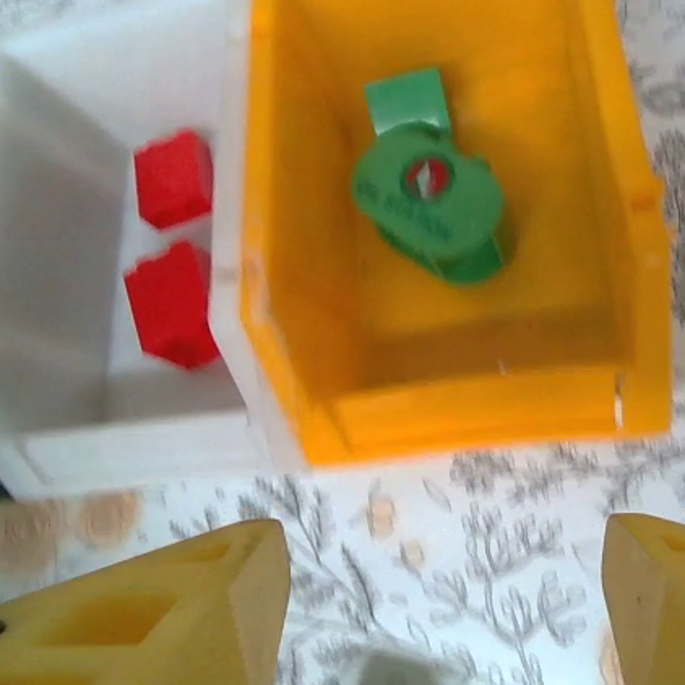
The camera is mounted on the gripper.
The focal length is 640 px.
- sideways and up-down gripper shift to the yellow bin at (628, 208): 51 millimetres to the right and 23 millimetres up.
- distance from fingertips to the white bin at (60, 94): 275 millimetres.
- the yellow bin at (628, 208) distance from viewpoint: 169 millimetres.
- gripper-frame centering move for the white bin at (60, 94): 164 millimetres to the left and 39 millimetres up.
